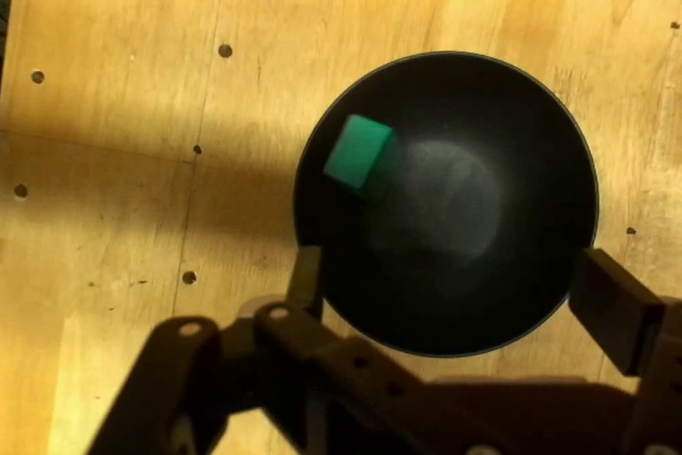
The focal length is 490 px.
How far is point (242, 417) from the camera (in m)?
0.358
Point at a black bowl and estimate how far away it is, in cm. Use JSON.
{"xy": [450, 254], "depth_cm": 33.7}
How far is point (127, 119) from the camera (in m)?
0.354
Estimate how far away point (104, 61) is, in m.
0.353
